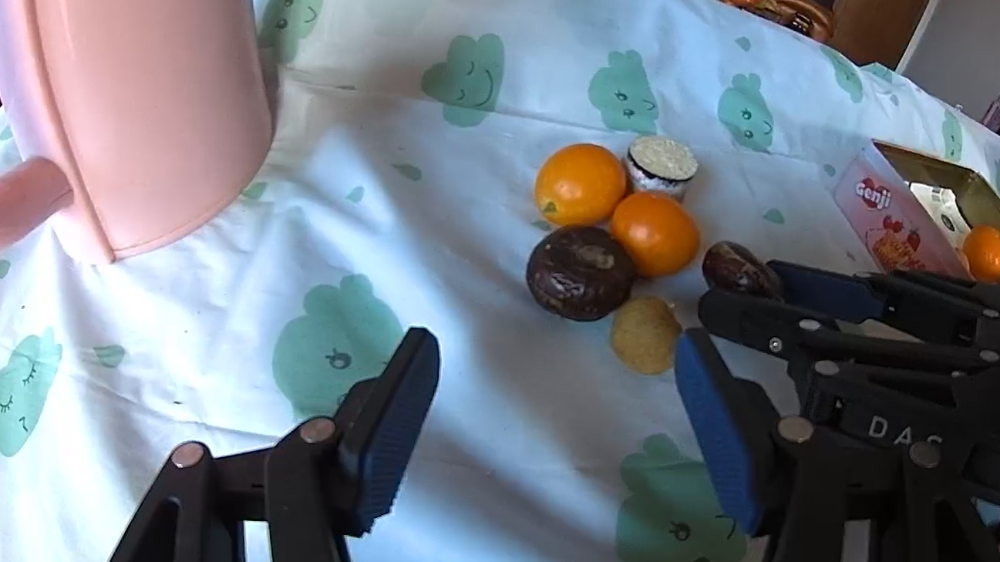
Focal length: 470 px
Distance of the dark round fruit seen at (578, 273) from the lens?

16.0 cm

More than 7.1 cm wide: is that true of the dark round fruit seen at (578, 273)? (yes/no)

no

